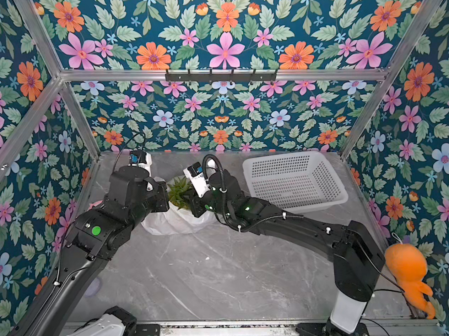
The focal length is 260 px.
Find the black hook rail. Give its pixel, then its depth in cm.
(254, 76), 93.1 cm
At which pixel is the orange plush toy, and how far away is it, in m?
(406, 263), 0.822 m
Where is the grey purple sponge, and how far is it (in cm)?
(93, 287), 82.9 cm
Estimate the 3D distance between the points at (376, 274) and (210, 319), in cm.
50.7
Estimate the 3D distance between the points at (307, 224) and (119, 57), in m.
0.819
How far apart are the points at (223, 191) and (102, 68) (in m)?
0.681
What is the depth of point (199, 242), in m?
0.949
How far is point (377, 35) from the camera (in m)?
0.859
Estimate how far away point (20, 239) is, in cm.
79.2
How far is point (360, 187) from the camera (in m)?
1.155
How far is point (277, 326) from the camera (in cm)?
78.2
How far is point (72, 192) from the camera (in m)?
1.084
